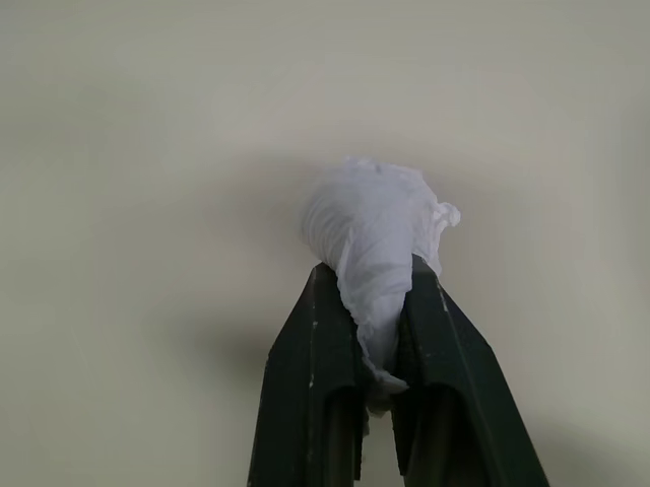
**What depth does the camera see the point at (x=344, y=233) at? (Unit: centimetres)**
7.5

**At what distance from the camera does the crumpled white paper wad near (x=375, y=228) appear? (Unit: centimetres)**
7.2

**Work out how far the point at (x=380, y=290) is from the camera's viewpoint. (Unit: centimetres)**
6.6

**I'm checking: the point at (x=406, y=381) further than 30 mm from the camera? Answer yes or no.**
Yes.

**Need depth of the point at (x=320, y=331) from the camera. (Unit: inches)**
2.4

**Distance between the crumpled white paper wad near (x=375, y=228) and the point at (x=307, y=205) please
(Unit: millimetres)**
22

